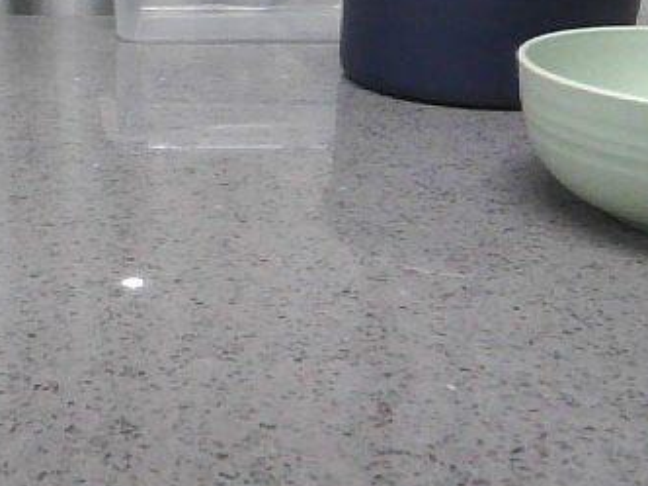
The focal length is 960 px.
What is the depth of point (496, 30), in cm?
47.8
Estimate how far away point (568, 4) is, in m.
0.475
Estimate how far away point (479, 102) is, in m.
0.492
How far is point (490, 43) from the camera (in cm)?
48.1
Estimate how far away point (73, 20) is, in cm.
77.1
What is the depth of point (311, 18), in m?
0.766
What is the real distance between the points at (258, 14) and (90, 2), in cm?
14.3
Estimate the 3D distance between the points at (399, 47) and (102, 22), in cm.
35.1
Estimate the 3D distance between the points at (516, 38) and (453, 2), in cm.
3.6
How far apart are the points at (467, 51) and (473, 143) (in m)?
0.047
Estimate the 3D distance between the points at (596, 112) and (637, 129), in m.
0.014
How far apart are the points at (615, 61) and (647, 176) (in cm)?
11.7
